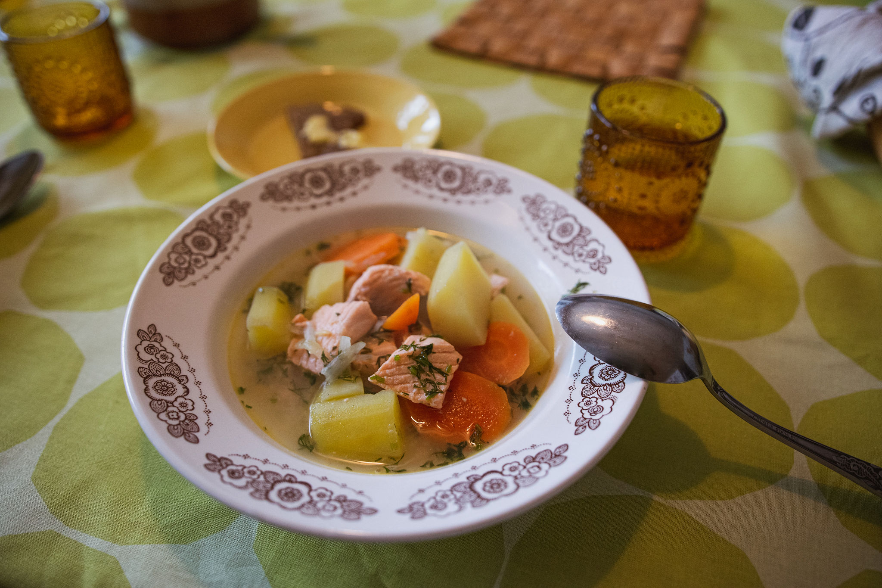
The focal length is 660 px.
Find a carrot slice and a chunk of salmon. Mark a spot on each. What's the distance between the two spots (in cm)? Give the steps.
Carrot slice: at (464, 411), depth ≈ 26.9 cm
Chunk of salmon: at (420, 369), depth ≈ 26.4 cm
Offset across the image ≈ 2.5 cm
Depth offset = 26.9 - 26.4 = 0.5 cm
Distance = sqrt(offset across the image^2 + depth offset^2) = sqrt(2.5^2 + 0.5^2) = 2.5 cm
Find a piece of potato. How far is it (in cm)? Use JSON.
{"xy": [460, 298], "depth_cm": 28.4}
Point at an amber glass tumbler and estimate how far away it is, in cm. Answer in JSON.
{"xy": [648, 160], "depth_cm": 32.4}
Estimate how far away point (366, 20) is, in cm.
56.3
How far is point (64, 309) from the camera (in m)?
0.32
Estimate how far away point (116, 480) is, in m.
0.26
